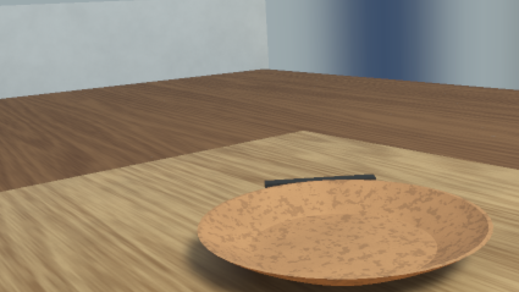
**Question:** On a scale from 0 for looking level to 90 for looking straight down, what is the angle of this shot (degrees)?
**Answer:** Roughly 12 deg

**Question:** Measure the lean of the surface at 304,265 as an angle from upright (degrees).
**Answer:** Roughly 90 deg

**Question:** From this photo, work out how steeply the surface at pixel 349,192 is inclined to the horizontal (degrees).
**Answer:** Roughly 30 deg

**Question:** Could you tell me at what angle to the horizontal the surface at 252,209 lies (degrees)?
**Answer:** Roughly 30 deg

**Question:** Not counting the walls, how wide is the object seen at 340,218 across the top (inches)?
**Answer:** Roughly 5.5 in

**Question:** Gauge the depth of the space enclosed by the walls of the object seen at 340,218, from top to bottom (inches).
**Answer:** Roughly 0.5 in

